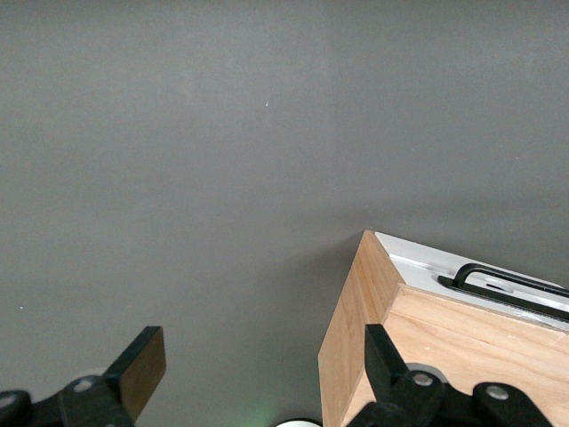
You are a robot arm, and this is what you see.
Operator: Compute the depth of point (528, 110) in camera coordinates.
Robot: around 511 mm
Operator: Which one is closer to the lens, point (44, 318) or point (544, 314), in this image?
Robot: point (544, 314)
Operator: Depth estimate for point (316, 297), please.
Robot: around 603 mm
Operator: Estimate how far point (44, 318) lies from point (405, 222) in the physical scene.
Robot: around 675 mm
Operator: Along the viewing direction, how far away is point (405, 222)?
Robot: around 562 mm
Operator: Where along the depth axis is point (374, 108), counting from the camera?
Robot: around 519 mm
